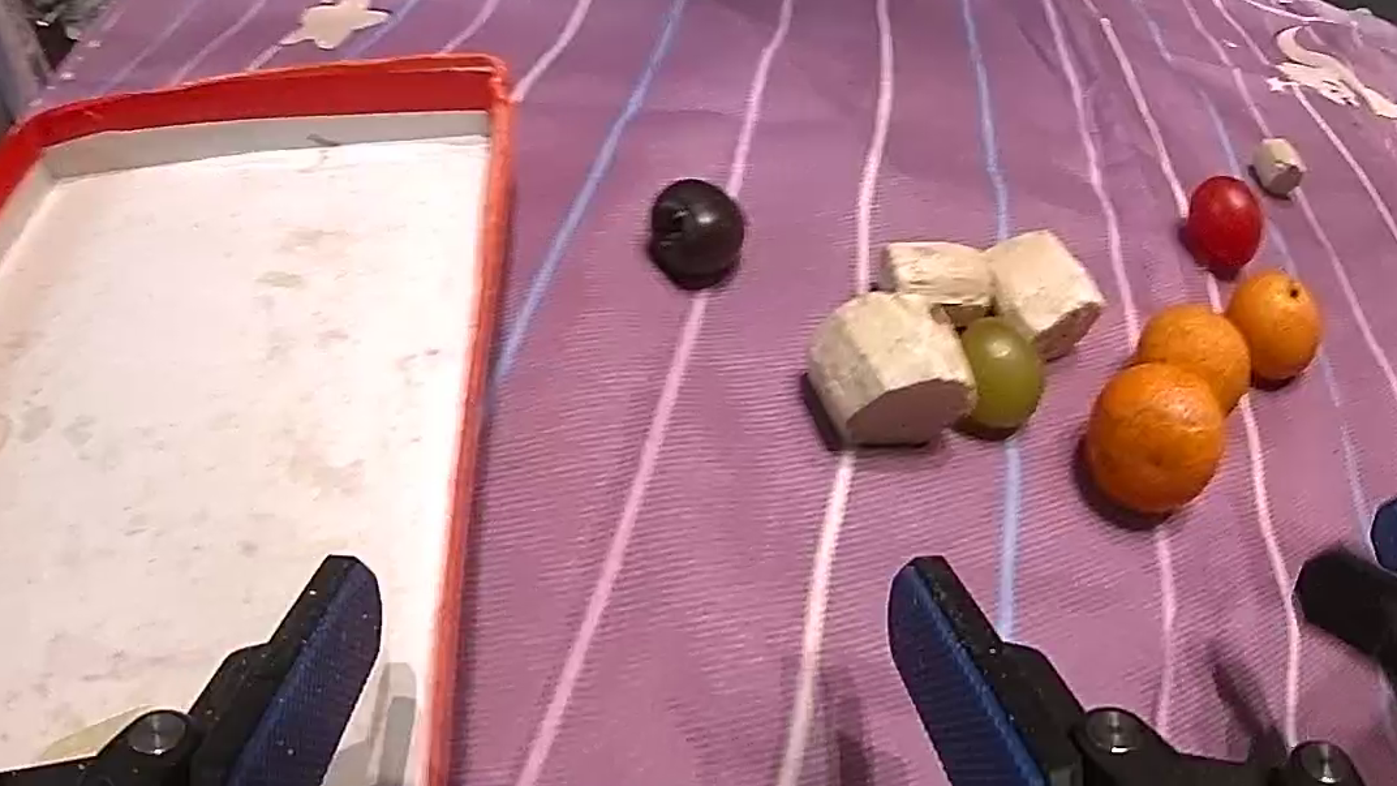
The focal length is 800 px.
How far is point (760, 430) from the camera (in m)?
0.188
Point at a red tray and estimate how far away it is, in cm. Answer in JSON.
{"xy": [494, 205], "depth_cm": 19.8}
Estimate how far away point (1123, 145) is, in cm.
27.0
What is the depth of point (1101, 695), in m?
0.141
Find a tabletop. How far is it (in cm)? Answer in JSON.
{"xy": [706, 18], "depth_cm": 31.1}
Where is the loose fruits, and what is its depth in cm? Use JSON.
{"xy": [1157, 437], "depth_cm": 15.5}
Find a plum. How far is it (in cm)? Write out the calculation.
Position in the image: (693, 231)
Opposite edges: (685, 289), (704, 182)
Span in the image = √((704 - 685)² + (289 - 182)²) = 109 px
True span ≈ 3.0 cm
Distance = focal length · true span / span in the image = 800 · 3.0 / 109 = 22.0 cm
